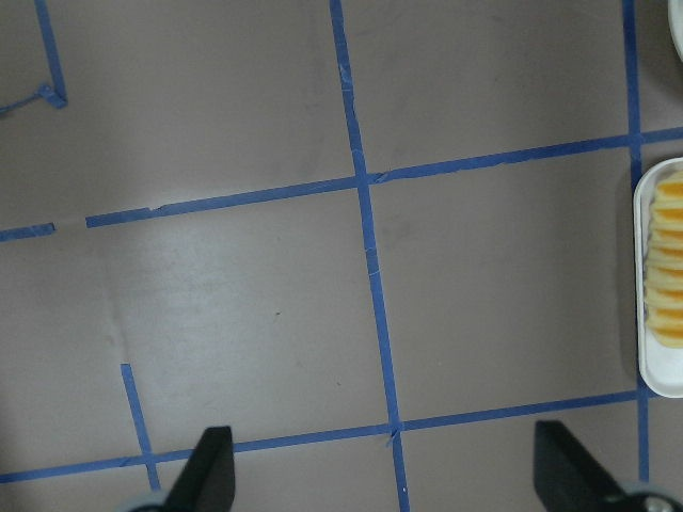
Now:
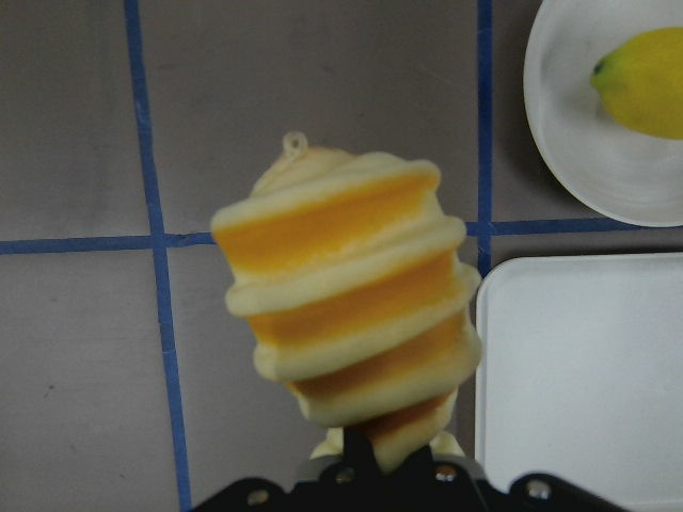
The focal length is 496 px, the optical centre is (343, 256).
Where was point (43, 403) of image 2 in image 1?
[272, 327]
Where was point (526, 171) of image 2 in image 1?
[668, 86]
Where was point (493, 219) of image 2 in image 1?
[642, 130]
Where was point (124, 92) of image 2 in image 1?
[329, 58]
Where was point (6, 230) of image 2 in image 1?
[238, 185]
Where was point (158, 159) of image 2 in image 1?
[359, 111]
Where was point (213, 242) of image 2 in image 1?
[407, 176]
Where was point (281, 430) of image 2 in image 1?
[470, 331]
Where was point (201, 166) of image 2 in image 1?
[394, 113]
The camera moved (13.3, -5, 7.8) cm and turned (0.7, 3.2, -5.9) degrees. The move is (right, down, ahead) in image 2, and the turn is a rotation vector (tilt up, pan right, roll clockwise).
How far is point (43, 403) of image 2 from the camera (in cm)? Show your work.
Same point in image 1: (272, 327)
Lens distortion: small
Corrected for the turn = (272, 327) rotated by (-0.7, -3.2, 5.9) degrees = (236, 325)
Disparity in x = 236 - 43 = 193 px
Pixels from centre = 236 - 343 = -107 px
Depth = (focal length * move right - pixels from centre * move ahead) / disparity = (496 * 13.3 - (-107) * 7.8) / 193 = (6596.8 - (-834.6)) / 193 = 7431.4 / 193 = 38.5 cm
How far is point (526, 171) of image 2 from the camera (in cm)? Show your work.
Same point in image 1: (668, 86)
Lens distortion: small
Corrected for the turn = (668, 86) rotated by (-0.7, -3.2, 5.9) degrees = (643, 130)
Disparity in x = 643 - 526 = 117 px
Pixels from centre = 643 - 343 = 300 px
Depth = (focal length * move right - pixels from centre * move ahead) / disparity = (496 * 13.3 - 300 * 7.8) / 117 = (6596.8 - 2340) / 117 = 4256.8 / 117 = 36.4 cm
